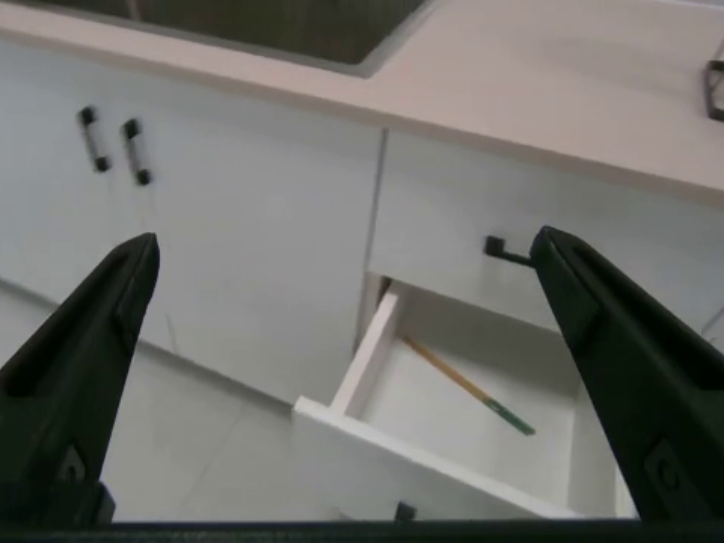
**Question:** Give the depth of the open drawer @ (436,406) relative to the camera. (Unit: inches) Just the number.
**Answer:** 28.8

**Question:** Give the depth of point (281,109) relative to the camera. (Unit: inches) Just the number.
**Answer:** 21.9

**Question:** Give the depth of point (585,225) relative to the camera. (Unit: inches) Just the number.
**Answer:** 20.7

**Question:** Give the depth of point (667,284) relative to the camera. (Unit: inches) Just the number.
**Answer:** 21.2

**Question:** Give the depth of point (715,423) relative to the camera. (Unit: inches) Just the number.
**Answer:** 3.1

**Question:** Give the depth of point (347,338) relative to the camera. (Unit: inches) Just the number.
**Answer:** 30.1

